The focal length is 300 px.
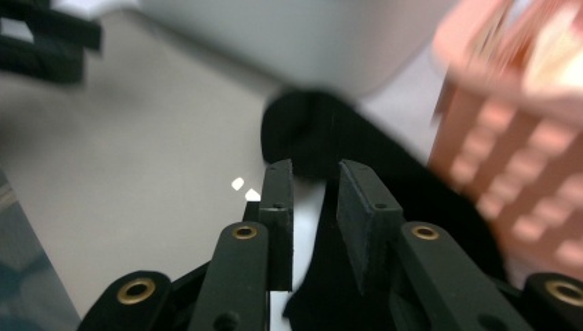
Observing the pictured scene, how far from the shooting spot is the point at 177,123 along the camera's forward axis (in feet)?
0.685

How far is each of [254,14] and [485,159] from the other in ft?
0.489

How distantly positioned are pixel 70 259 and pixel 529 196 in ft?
0.698

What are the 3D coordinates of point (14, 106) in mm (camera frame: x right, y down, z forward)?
(-228, -48, 243)

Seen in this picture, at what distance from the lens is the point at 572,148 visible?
82mm

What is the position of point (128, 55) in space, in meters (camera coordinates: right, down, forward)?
(-0.146, -0.099, 0.266)

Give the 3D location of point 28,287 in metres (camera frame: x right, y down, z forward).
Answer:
(-0.136, 0.063, 0.152)

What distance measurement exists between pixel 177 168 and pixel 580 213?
0.187 meters

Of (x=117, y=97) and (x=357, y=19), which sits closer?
(x=357, y=19)

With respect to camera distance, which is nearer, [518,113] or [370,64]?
[518,113]

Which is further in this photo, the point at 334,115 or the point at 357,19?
the point at 334,115

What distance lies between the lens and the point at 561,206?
0.321 feet

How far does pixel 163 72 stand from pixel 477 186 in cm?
23.5

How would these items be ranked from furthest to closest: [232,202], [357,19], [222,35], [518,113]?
[222,35], [232,202], [357,19], [518,113]

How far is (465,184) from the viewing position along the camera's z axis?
0.402ft

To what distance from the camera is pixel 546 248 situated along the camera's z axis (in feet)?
0.381

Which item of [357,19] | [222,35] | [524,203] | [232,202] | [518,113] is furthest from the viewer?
[222,35]

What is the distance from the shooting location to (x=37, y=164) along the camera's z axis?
0.202 m

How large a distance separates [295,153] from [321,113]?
3.3 cm

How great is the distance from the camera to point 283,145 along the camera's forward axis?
0.182 metres

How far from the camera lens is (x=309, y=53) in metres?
0.174

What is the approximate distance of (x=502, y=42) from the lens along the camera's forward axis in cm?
13.4

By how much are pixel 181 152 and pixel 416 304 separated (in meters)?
0.166
